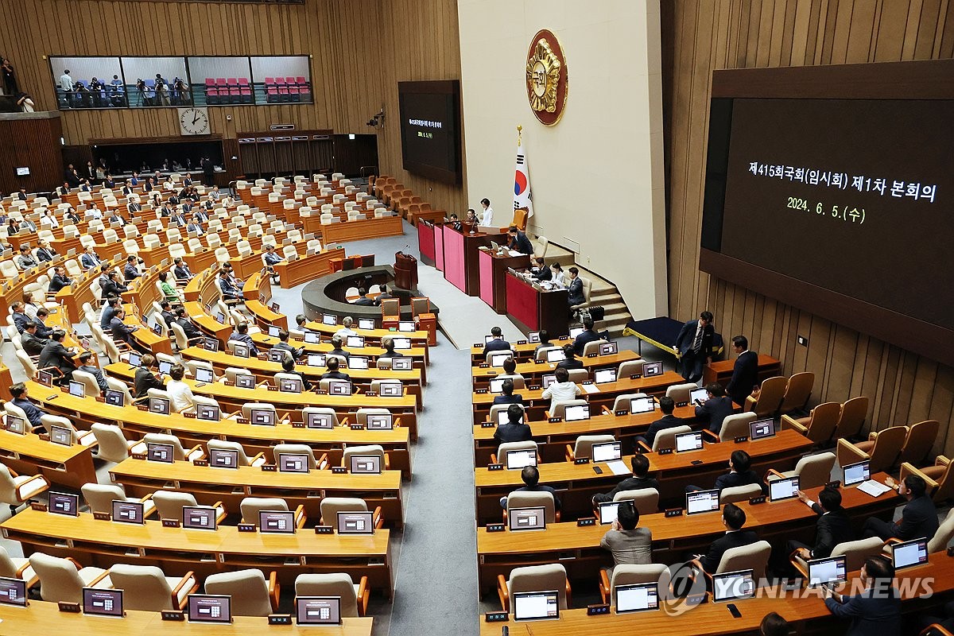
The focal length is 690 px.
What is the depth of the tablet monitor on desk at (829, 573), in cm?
442.2
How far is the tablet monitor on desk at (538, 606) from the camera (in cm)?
427.3
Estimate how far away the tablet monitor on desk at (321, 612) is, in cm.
429.3
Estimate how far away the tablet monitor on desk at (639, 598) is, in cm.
429.7
